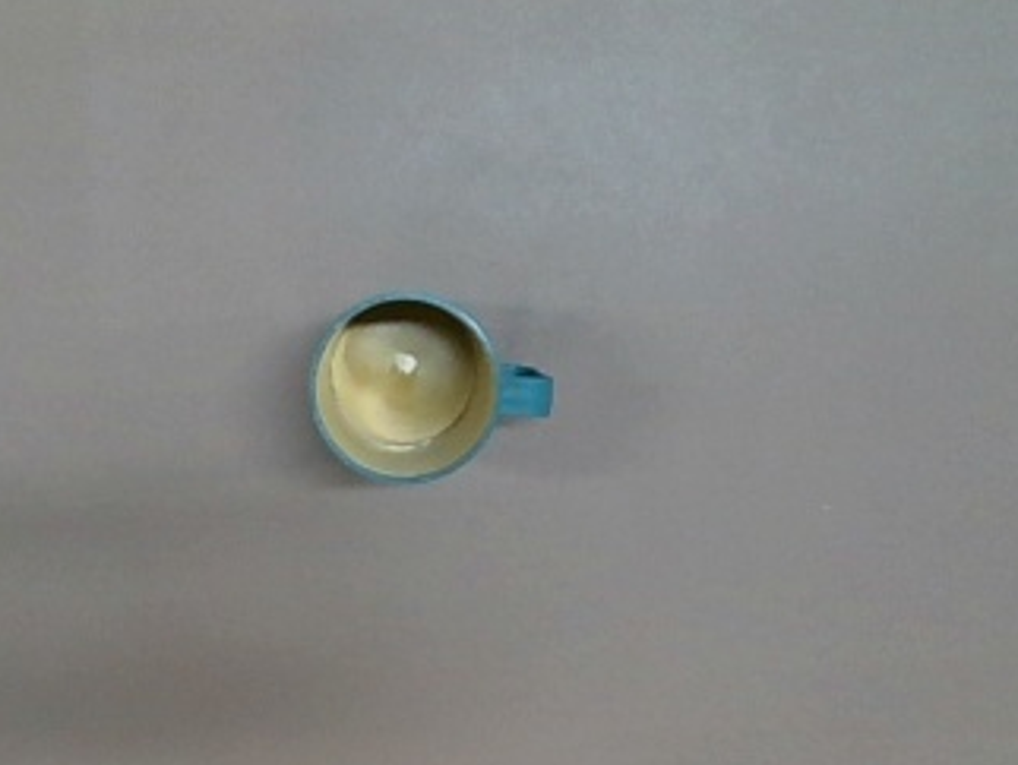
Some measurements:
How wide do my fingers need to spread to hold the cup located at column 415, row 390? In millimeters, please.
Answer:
93 mm
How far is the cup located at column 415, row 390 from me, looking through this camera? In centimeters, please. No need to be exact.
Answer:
61 cm
